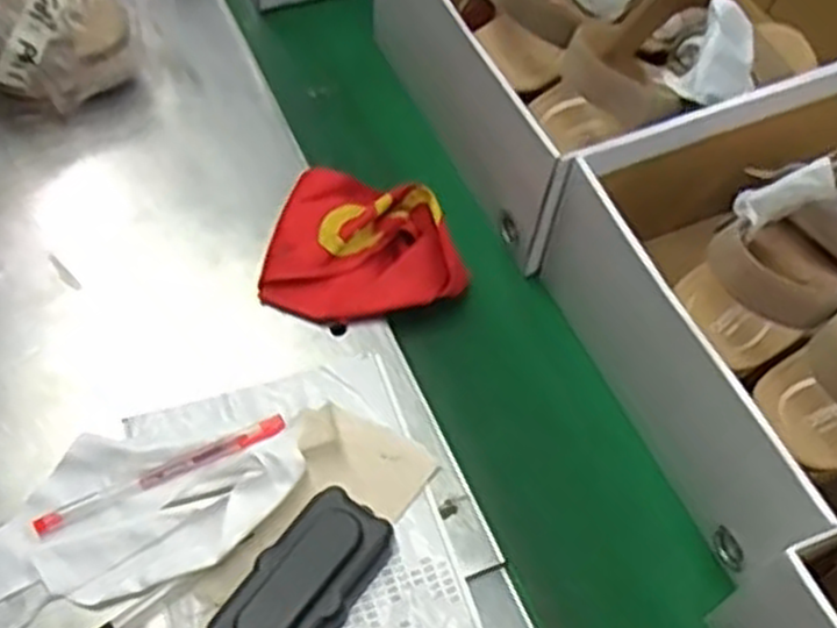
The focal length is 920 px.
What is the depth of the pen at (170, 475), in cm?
49.8
